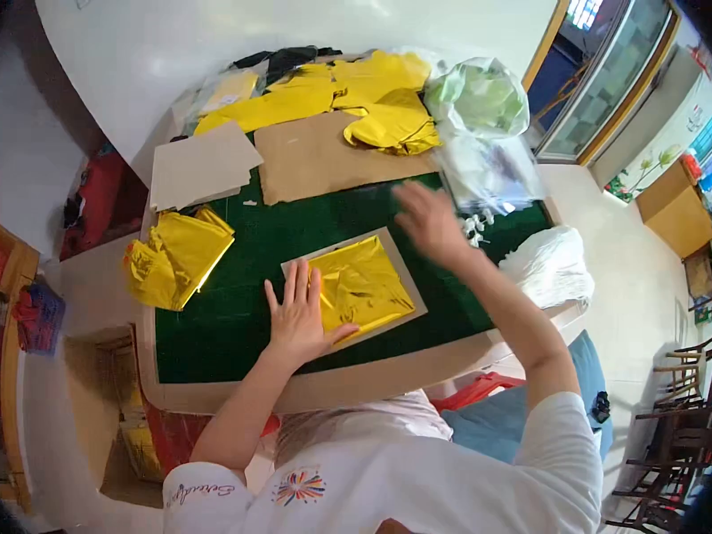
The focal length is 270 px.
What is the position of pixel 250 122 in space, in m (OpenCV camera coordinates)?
(-0.256, -0.354, 0.563)

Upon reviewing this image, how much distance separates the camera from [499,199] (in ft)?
1.553

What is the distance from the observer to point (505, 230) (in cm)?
48.8

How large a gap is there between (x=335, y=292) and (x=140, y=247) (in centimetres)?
40.1

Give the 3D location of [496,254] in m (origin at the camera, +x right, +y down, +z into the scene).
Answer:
(0.265, -0.022, 0.468)

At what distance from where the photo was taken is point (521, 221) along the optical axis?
0.497 m

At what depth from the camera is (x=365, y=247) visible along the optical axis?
1.474ft

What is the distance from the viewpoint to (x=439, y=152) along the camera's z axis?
54.8cm

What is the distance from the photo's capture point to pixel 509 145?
1.777 ft

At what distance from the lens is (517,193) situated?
0.495 metres

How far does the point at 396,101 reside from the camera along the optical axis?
1.989 feet

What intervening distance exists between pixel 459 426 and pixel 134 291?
2.490ft

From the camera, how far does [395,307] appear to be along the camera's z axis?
42.0 cm

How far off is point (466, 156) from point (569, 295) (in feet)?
1.222

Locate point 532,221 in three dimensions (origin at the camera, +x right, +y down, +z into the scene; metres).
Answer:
(0.387, -0.097, 0.500)

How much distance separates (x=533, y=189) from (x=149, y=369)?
859 millimetres
